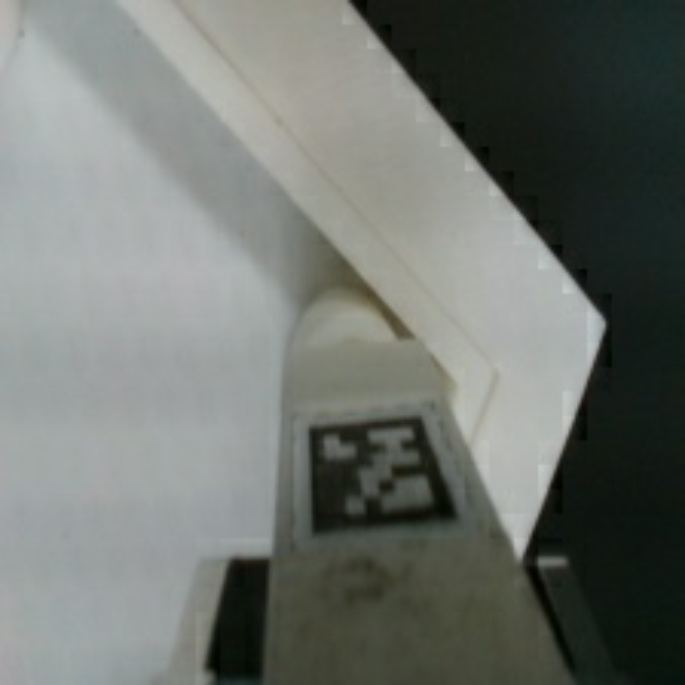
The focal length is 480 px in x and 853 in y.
(1) Where along the depth axis is the spot at pixel (x=90, y=35), counting from the camera? Use inches. Tell me briefly.
Solution: 4.9 inches or so.
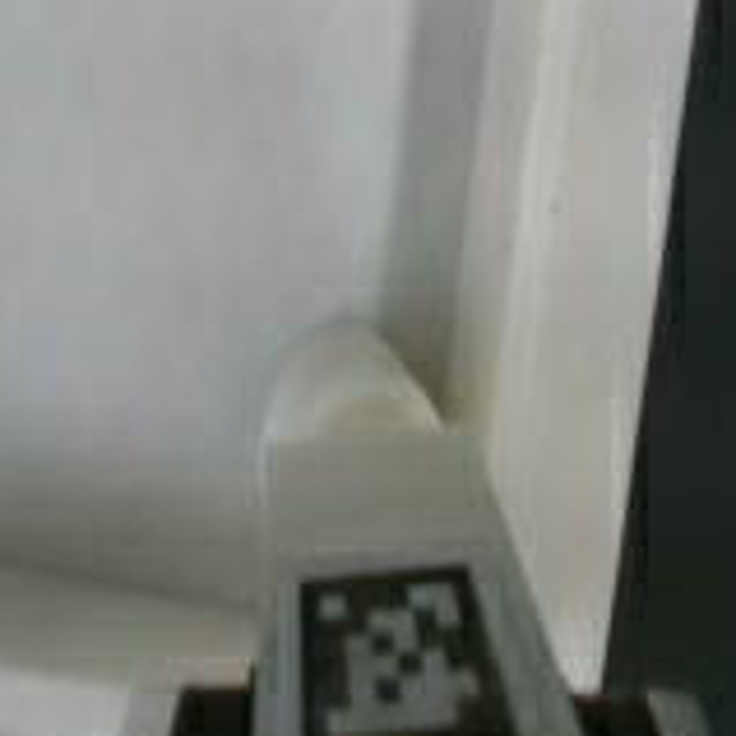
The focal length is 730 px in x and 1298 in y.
(2) Where along the depth axis is the spot at pixel (x=534, y=201), counting from the camera? Use inches. Tell me briefly.
Solution: 4.7 inches or so.
